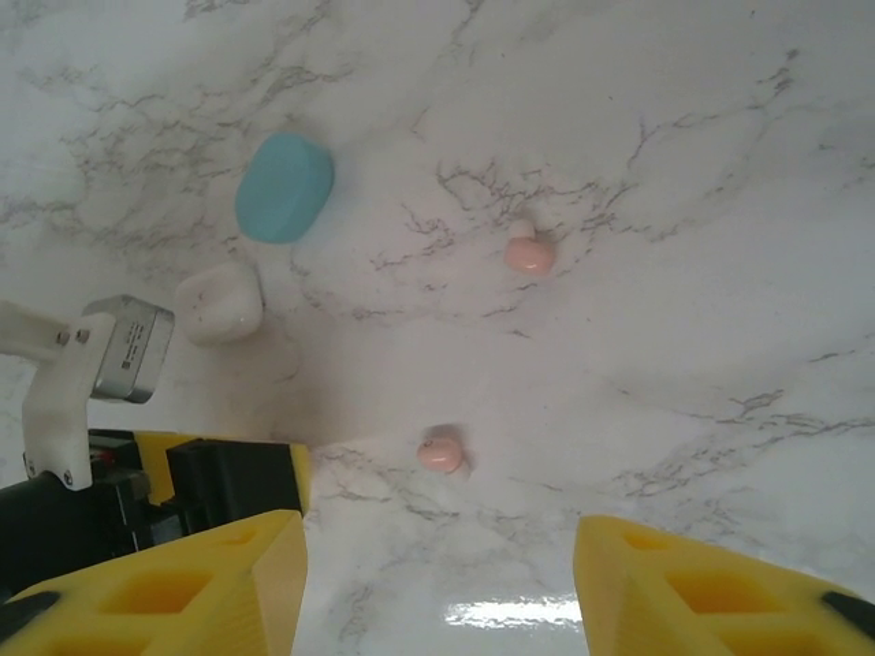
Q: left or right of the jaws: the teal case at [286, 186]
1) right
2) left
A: 2) left
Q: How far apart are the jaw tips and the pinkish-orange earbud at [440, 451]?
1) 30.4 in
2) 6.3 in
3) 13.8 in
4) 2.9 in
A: 2) 6.3 in
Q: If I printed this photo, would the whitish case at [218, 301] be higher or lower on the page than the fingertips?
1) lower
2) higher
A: 2) higher
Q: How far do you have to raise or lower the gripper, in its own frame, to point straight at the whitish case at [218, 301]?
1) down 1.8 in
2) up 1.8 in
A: 1) down 1.8 in
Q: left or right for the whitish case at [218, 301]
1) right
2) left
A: 2) left
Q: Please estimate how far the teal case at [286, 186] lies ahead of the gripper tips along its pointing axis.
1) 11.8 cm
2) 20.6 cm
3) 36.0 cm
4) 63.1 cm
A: 2) 20.6 cm
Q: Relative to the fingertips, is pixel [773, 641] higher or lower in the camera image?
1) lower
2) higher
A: 1) lower
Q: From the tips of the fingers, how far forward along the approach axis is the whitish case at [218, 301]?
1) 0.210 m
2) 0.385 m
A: 1) 0.210 m
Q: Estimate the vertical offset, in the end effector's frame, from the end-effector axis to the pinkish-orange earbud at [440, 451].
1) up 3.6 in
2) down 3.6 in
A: 2) down 3.6 in
